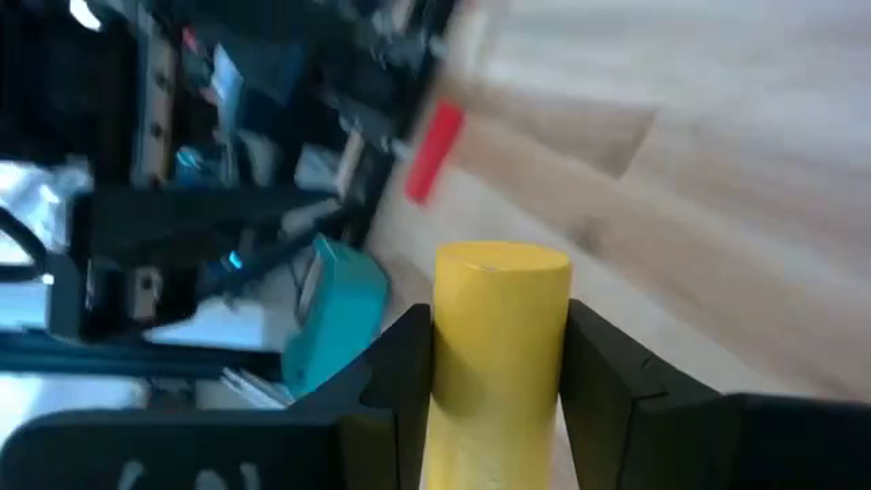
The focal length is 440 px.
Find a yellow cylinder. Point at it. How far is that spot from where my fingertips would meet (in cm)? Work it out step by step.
Where the fingertips would meet: pixel (483, 323), depth ≈ 10.9 cm
Yellow cylinder: pixel (504, 279), depth ≈ 8.6 cm
Forward = object depth - fingertip depth = 8.6 - 10.9 = -2.3 cm
Right of the fingertips ≈ 0.2 cm
Down from the fingertips ≈ -1.2 cm
Straight-line distance = √(forward² + right² + down²) = √((-2.3)² + 0.2² + (-1.2)²) = 2.6 cm
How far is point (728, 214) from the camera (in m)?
0.180
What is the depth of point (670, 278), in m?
0.196
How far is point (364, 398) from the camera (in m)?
0.062
